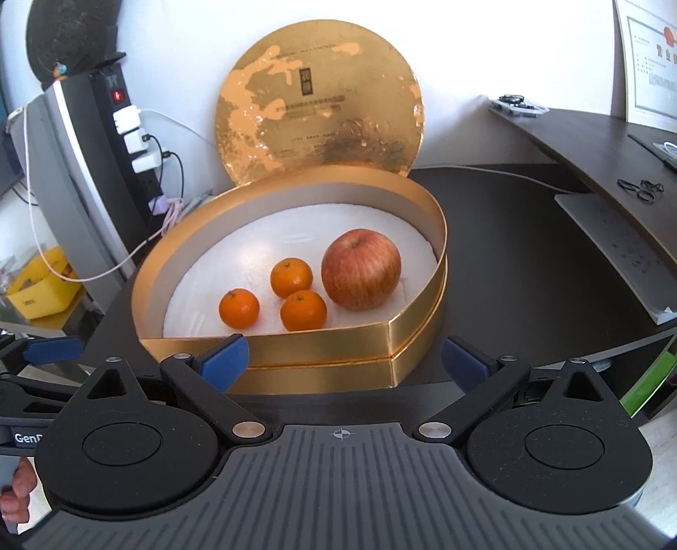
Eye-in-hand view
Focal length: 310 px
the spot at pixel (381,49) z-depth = 41.3 cm
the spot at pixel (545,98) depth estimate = 48.3 cm
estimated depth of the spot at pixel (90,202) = 46.0 cm
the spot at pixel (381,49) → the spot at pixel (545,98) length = 36.1 cm
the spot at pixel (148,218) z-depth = 59.2 cm
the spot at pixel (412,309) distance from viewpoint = 23.1 cm
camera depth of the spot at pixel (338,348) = 23.4 cm
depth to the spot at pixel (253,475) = 4.5 cm
